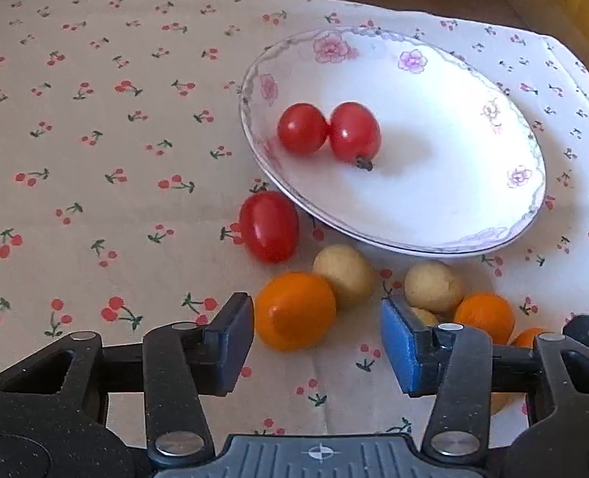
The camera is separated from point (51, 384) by 8.4 cm.
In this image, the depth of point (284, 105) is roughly 27.3 cm.
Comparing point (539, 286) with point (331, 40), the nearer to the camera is point (539, 286).
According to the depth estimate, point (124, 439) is 16.9 cm from the camera.
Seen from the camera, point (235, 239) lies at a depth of 23.1 cm.
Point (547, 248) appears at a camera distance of 26.3 cm.
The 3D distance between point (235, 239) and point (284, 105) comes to 9.3 cm.
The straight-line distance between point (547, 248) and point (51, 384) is 27.5 cm.
